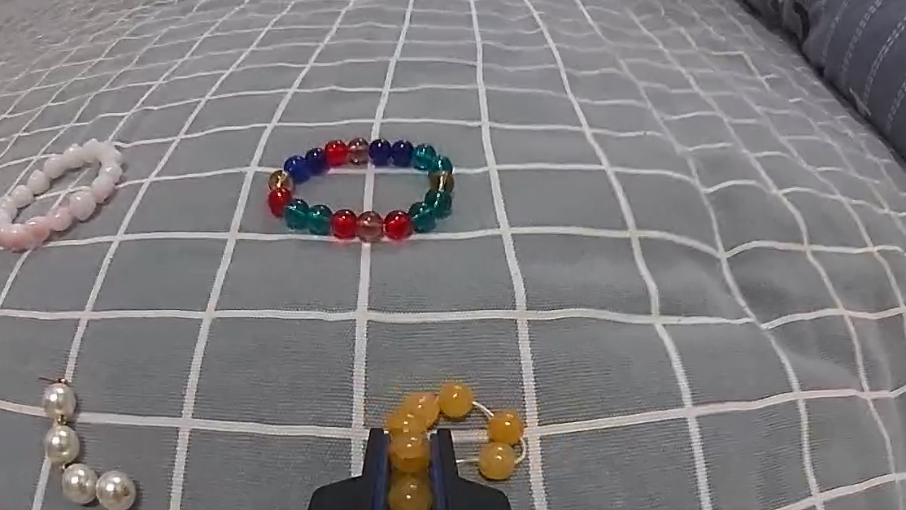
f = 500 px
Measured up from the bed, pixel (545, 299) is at 0.0 cm.
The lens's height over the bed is 12.6 cm.
